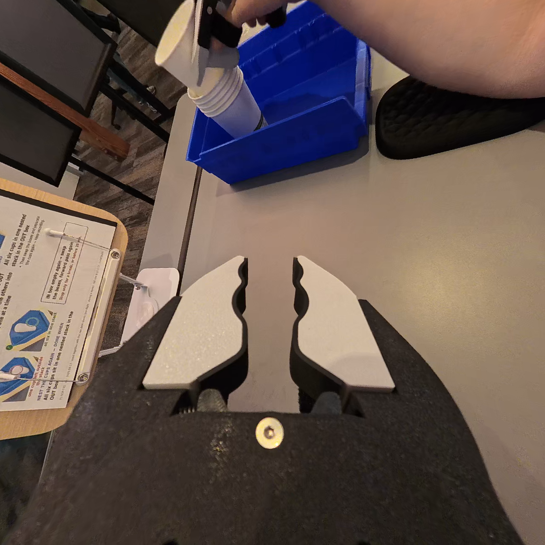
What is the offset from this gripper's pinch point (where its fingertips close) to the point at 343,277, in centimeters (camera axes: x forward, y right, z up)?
(17.5, 10.0, -1.5)

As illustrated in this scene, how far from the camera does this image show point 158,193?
63.6cm

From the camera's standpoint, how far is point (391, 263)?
293 mm

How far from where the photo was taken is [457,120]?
275 mm

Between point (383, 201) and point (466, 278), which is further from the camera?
point (383, 201)

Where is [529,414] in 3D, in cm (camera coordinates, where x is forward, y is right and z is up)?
(20.5, 23.0, -12.7)

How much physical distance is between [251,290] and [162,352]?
326 mm

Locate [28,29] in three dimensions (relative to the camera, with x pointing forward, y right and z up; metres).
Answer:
(0.572, -0.609, 0.606)

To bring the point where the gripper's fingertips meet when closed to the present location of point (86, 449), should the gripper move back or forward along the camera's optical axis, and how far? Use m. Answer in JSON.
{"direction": "back", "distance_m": 0.095}

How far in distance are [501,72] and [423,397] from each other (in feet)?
1.23

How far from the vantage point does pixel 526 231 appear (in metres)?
0.23

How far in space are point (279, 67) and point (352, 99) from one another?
0.16 metres

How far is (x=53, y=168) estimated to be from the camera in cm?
81.8

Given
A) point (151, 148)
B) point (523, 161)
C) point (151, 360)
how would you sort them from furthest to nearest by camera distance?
point (151, 148) → point (523, 161) → point (151, 360)

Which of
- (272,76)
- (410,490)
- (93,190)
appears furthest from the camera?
(93,190)

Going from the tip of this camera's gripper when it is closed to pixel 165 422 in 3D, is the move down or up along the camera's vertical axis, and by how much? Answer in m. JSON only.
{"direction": "down", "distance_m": 0.041}

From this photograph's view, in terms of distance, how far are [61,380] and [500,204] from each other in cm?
60.5

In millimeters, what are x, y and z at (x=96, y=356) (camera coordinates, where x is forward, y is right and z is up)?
(362, -279, -133)

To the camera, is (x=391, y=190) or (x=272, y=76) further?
(x=272, y=76)

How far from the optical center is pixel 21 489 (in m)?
2.15

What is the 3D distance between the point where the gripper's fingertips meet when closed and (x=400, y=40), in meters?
0.31

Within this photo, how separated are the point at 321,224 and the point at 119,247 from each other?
1.140 ft

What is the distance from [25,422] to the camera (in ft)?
1.01

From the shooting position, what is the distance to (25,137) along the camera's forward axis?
2.471ft

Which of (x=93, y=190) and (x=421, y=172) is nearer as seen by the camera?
(x=421, y=172)

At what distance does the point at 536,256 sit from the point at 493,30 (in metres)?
0.23

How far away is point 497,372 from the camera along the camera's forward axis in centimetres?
22.1
